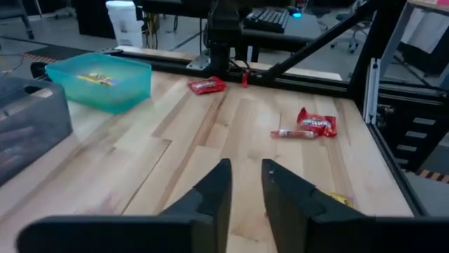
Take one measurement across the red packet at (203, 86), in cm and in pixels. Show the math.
Real size ≈ 8.9 cm
Opposite edges: (191, 89), (225, 82)
Apparent size = √((225 - 191)² + (89 - 82)²) = 35 px
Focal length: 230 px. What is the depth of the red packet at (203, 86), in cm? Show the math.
Depth = focal length × real size / apparent size = 230 × 8.9 / 35 = 58.5 cm
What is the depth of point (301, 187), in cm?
7.5
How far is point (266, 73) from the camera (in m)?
0.584
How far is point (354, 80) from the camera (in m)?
0.540
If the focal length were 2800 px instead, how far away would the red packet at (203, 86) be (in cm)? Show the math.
Depth = focal length × real size / apparent size = 2800 × 8.9 / 35 = 712.0 cm
